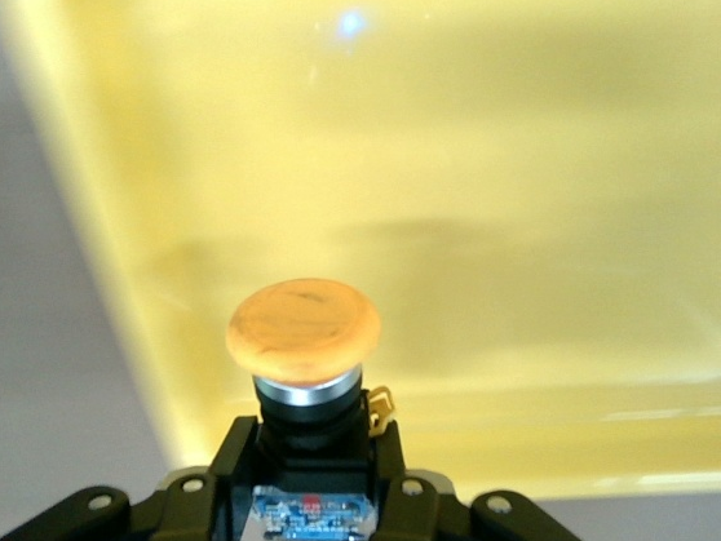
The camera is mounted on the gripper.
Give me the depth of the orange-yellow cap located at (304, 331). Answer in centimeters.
Around 12.4 cm.

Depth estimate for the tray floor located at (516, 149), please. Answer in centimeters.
Around 18.9 cm.

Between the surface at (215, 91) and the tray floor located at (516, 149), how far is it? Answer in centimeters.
Around 11.3 cm.

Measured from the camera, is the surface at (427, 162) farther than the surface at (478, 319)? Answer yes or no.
No.

